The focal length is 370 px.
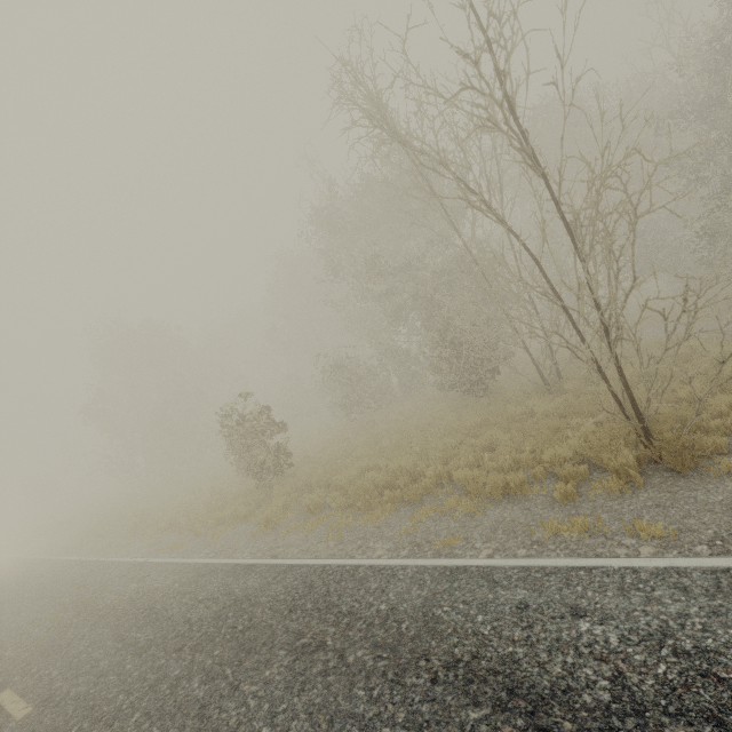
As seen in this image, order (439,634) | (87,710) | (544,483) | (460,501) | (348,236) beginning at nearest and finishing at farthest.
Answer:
(439,634) < (87,710) < (544,483) < (460,501) < (348,236)

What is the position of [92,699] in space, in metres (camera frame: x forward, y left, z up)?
(5.06, 3.79, -4.61)

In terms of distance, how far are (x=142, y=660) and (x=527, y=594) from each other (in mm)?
5727

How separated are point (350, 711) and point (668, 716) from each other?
8.42 ft

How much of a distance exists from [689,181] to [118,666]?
22.8 meters

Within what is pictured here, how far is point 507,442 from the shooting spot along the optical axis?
9383 millimetres

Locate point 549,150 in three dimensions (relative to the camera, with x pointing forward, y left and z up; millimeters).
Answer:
(23766, -11920, 13999)

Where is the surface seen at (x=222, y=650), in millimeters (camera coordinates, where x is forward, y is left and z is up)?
(5098, 1999, -3959)

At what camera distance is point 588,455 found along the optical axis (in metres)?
6.88

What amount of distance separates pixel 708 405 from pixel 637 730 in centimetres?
703

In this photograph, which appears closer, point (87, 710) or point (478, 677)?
point (478, 677)

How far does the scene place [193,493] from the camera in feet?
56.2

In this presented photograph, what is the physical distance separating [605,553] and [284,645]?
4.25 meters

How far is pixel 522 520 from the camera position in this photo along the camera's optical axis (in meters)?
5.97

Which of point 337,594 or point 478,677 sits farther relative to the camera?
point 337,594

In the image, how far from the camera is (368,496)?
8.88 metres

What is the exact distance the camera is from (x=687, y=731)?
96.0 inches

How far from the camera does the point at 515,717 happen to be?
9.50 feet

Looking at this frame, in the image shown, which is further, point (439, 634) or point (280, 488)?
point (280, 488)

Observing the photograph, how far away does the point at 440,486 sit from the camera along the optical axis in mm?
8539

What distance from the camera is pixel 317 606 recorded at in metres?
5.34

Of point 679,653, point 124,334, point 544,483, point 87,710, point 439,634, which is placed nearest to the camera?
point 679,653
